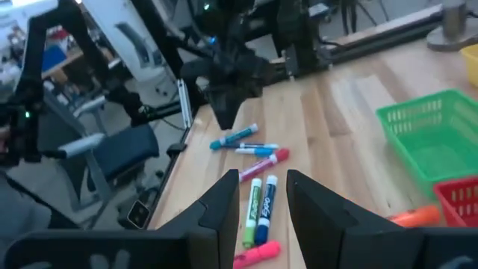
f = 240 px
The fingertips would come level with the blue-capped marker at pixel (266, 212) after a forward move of 0.206 metres.
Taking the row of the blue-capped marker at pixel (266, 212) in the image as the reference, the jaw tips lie above it.
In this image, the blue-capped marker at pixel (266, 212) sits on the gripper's right.
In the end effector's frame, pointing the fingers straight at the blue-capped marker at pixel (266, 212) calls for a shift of 0.028 metres right and 0.181 metres down.
